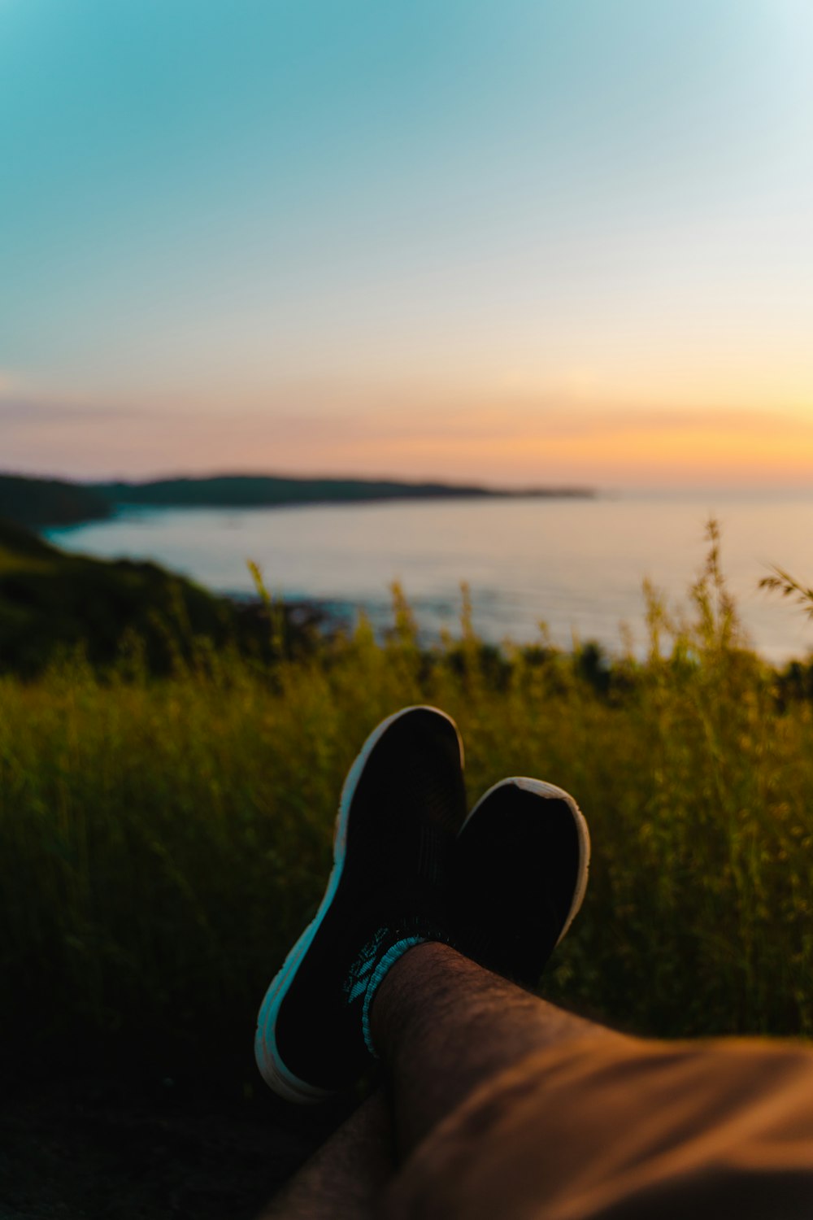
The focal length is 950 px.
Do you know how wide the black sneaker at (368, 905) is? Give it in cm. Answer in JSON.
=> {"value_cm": 8.9}
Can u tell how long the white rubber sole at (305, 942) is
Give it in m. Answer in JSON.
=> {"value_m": 0.258}
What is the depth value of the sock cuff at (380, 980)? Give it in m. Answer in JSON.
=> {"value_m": 0.551}
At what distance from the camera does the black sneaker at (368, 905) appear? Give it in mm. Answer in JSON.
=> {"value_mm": 637}
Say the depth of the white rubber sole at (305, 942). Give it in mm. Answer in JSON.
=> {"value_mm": 638}
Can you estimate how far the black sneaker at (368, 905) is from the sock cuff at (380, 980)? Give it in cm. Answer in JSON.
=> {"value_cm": 8.8}
